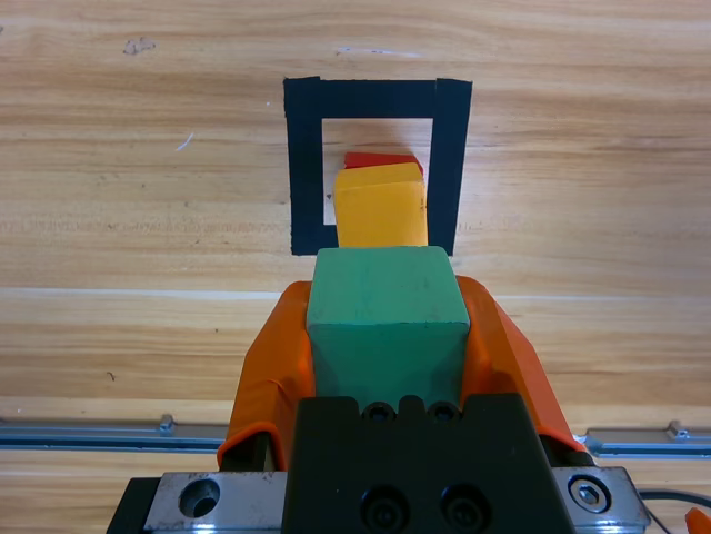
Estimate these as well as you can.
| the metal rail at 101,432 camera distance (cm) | 32.6 |
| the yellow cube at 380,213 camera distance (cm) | 18.4 |
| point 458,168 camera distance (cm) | 25.5 |
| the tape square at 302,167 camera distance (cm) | 25.6 |
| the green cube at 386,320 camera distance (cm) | 10.7 |
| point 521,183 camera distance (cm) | 25.8 |
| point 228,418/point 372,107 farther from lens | point 228,418 |
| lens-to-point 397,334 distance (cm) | 10.8 |
